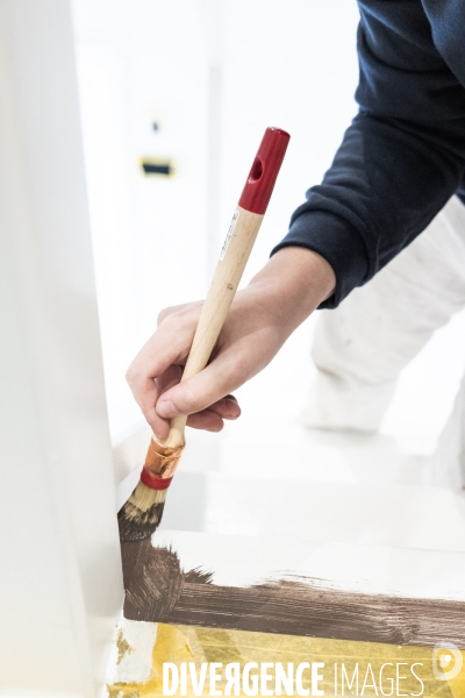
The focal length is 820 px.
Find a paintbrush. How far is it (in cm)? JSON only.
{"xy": [205, 334], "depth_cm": 51.3}
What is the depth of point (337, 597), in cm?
51.7
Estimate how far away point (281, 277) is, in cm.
59.8
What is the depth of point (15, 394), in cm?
37.4
